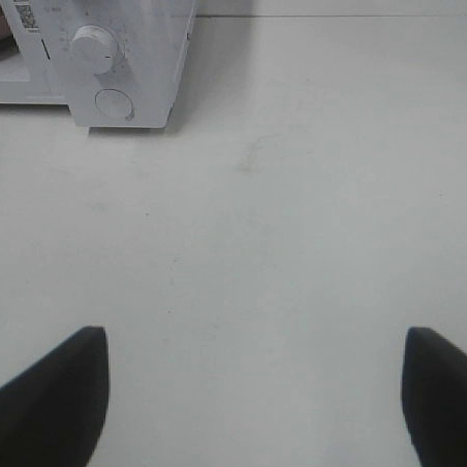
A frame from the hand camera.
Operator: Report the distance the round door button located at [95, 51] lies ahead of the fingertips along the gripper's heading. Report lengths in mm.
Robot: 361 mm forward.
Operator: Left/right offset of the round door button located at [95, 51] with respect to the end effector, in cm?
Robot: That's 12.8 cm left.
